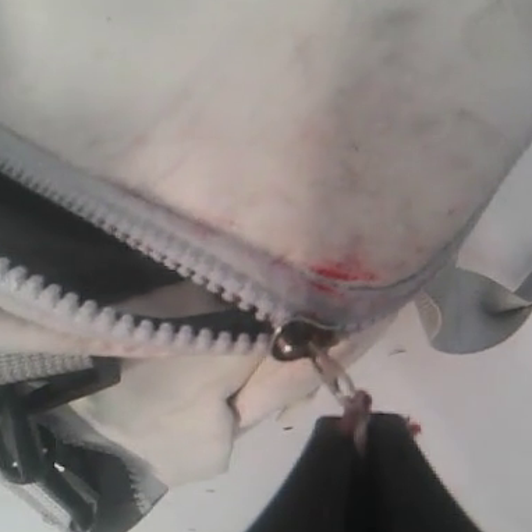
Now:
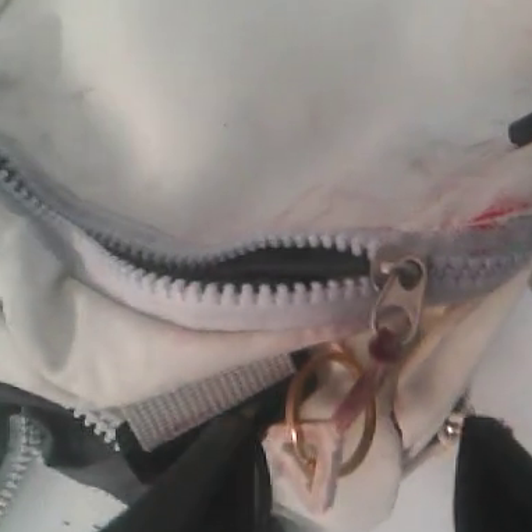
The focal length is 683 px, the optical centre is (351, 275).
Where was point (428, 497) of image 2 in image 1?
hidden
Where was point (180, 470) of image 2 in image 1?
on the gripper
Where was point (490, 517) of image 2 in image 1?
on the gripper
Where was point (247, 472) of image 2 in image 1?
on the gripper
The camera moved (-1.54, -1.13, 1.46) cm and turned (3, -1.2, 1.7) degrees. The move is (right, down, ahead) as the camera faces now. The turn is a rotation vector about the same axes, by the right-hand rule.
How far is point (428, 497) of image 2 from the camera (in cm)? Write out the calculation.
Same point in image 1: hidden, so can't triangulate
Depth ≈ 29.3 cm
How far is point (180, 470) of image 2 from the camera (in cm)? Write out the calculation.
Same point in image 1: it moves with the camera, so can't triangulate
Depth ≈ 9.3 cm
